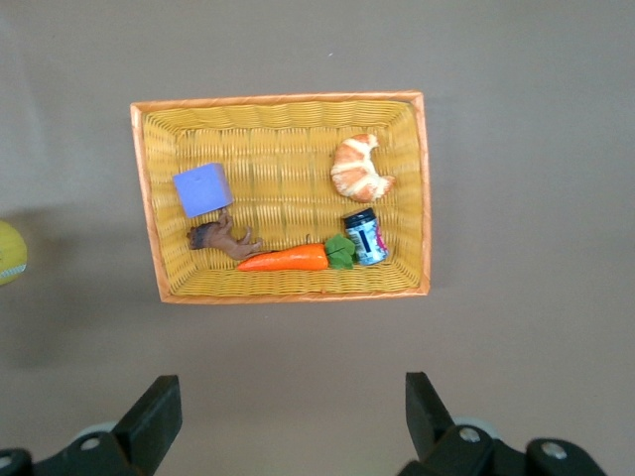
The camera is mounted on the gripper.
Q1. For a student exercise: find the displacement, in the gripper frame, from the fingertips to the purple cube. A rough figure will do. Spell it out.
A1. fourteen centimetres left / eight centimetres up / thirty-seven centimetres forward

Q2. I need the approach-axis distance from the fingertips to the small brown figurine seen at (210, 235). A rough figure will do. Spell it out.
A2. forty-one centimetres

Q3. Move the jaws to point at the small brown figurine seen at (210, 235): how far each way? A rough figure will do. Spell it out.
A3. fifteen centimetres left / two centimetres up

